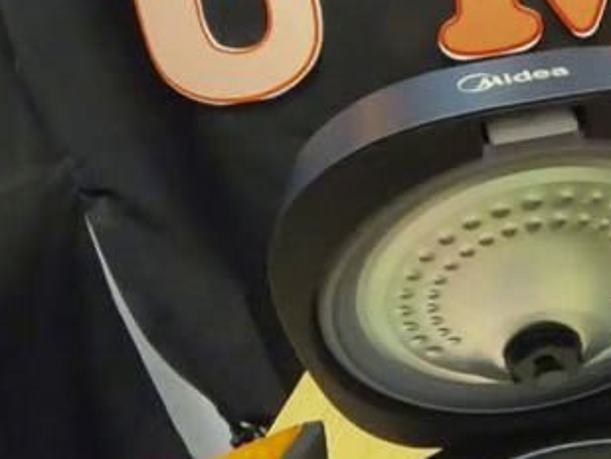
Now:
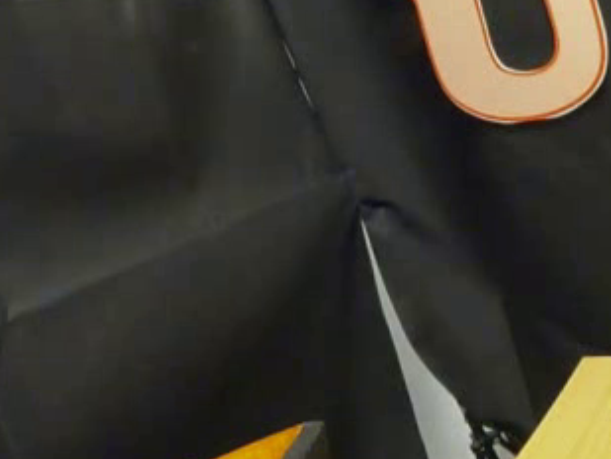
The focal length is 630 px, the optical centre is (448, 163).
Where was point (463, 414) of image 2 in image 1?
[217, 409]
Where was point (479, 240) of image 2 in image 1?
[203, 229]
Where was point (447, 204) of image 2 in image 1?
[167, 192]
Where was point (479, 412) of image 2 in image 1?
[232, 407]
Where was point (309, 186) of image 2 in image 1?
[24, 178]
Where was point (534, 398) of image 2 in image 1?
[284, 390]
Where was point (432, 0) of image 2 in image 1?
out of view
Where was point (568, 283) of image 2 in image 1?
hidden
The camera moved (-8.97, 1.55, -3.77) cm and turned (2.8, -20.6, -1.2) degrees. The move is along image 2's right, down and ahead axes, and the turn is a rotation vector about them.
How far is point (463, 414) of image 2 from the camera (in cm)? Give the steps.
In image 1: (217, 409)
Lens distortion: too large to triangulate
Estimated depth: about 115.5 cm
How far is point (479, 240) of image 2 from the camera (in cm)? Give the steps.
In image 1: (203, 229)
Lens distortion: too large to triangulate
Estimated depth: about 106.9 cm
